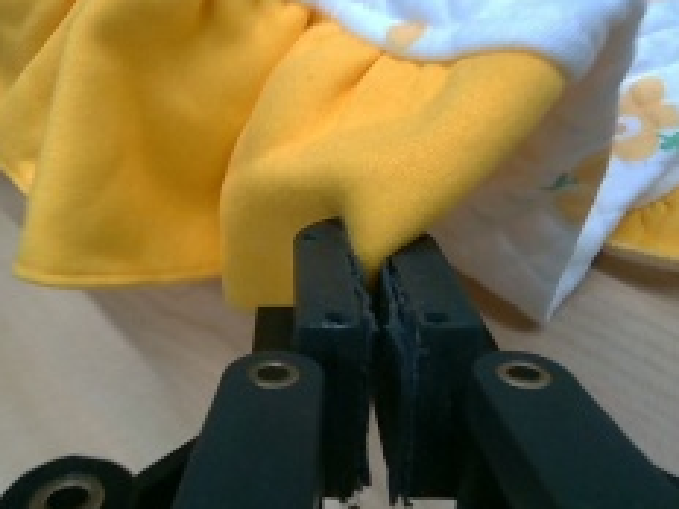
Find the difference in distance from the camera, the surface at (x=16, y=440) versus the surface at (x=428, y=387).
3.7 in
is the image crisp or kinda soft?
It's somewhat soft and low-res, though the main shapes are still clear.
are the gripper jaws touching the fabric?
Yes, the jaw tips are up against the fabric and appear to be pinching it.
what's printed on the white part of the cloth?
It has pale orange flowers with bits of green on it.
